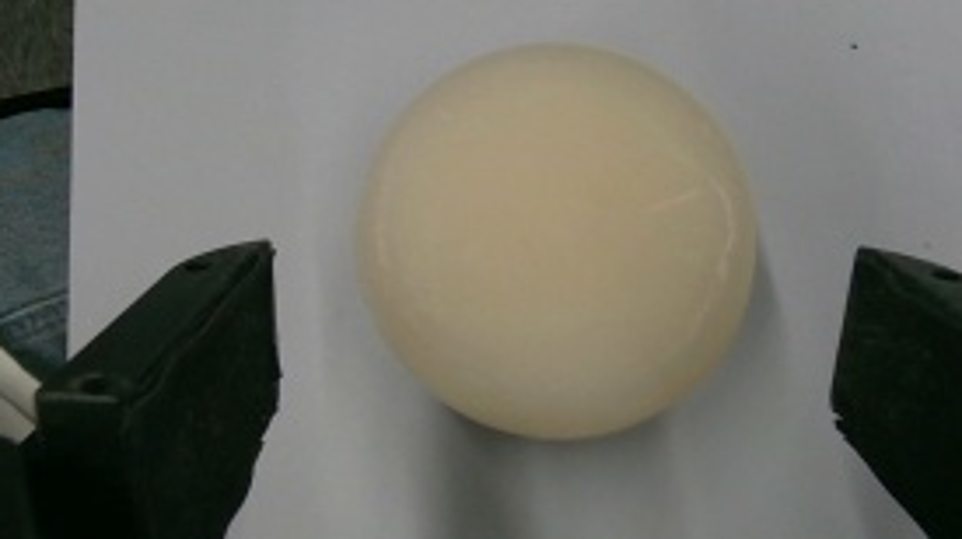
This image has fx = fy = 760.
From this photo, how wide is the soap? Just about 0.061 m.
